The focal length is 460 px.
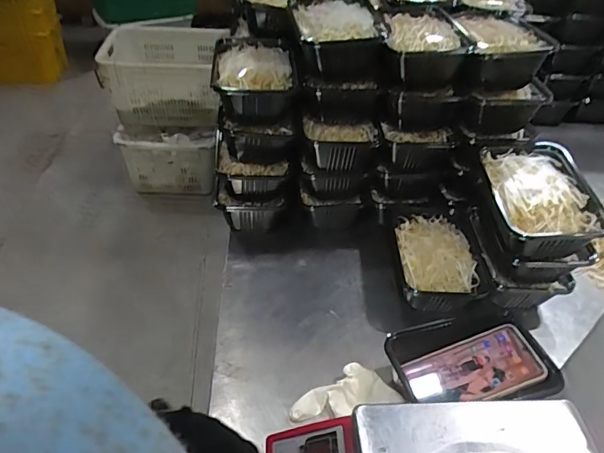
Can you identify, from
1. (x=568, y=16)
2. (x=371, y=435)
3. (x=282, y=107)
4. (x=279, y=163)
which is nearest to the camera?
(x=371, y=435)

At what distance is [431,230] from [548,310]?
0.206 meters

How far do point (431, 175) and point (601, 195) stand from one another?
46.7cm

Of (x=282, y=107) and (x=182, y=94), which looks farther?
(x=182, y=94)

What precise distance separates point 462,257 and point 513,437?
0.294m

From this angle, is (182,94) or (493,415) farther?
(182,94)

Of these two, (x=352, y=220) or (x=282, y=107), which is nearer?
(x=282, y=107)

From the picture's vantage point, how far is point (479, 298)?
0.622 metres

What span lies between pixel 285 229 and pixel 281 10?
0.346m

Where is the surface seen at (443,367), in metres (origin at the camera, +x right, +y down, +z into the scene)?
(0.173, 0.174, 0.566)

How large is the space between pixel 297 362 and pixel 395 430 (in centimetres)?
19.8

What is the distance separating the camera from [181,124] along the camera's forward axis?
2075 mm

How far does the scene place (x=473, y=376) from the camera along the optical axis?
55.1cm

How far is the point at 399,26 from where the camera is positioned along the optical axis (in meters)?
0.641

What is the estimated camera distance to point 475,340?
57.9 cm

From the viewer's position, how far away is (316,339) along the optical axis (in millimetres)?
631

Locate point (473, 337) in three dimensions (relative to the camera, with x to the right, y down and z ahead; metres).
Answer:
(0.216, 0.140, 0.583)

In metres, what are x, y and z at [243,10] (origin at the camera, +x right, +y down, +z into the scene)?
(-0.106, -0.389, 0.833)

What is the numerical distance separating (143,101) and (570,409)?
189.6 centimetres

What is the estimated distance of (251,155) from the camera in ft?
2.337

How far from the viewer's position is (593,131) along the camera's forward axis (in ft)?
3.611

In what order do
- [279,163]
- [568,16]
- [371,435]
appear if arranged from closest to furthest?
1. [371,435]
2. [279,163]
3. [568,16]

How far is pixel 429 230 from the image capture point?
2.301 feet
